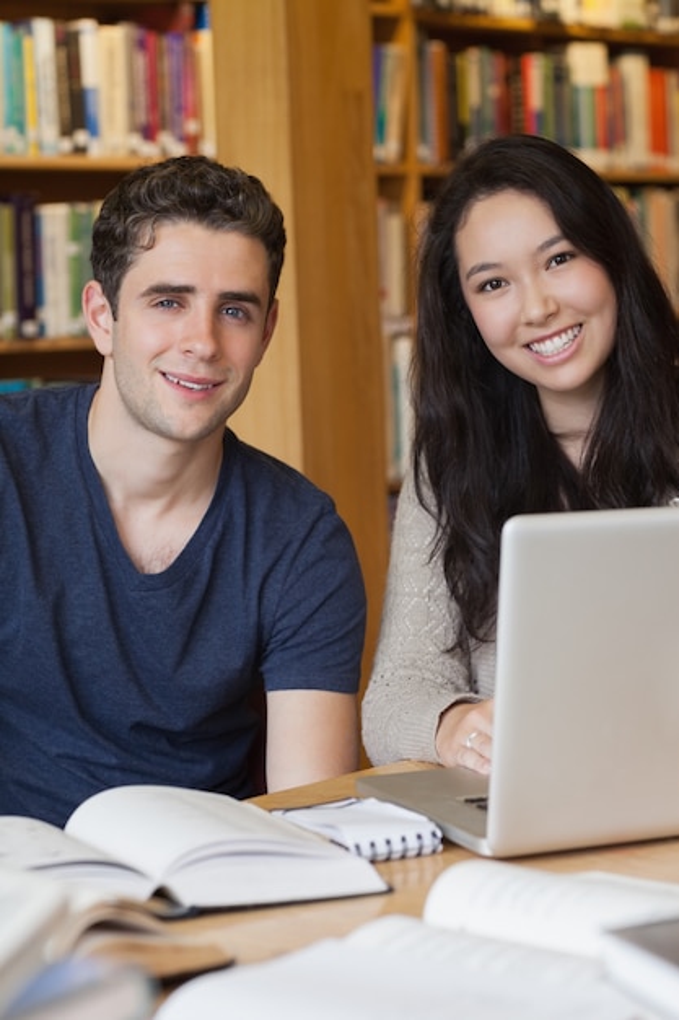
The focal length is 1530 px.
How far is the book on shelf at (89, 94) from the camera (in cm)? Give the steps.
Endpoints: (81, 19), (97, 153)
True span ≈ 29.2 cm
Span in pixels = sqrt((97 - 81)^2 + (153 - 19)^2) = 135 px
Depth = focal length * true span / span in pixels = 1530 * 29.2 / 135 = 330.9 cm
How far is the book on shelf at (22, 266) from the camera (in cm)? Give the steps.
Endpoints: (22, 194), (30, 337)
True span ≈ 30.8 cm
Span in pixels = sqrt((30 - 22)^2 + (337 - 194)^2) = 143 px
Depth = focal length * true span / span in pixels = 1530 * 30.8 / 143 = 329.5 cm
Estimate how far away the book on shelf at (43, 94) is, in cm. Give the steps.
Endpoints: (41, 18), (51, 154)
True span ≈ 29.0 cm
Span in pixels = sqrt((51 - 41)^2 + (154 - 18)^2) = 136 px
Depth = focal length * true span / span in pixels = 1530 * 29.0 / 136 = 326.2 cm
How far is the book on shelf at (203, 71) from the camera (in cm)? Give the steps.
Endpoints: (201, 3), (209, 156)
True span ≈ 33.9 cm
Span in pixels = sqrt((209 - 201)^2 + (156 - 3)^2) = 153 px
Depth = focal length * true span / span in pixels = 1530 * 33.9 / 153 = 339.0 cm
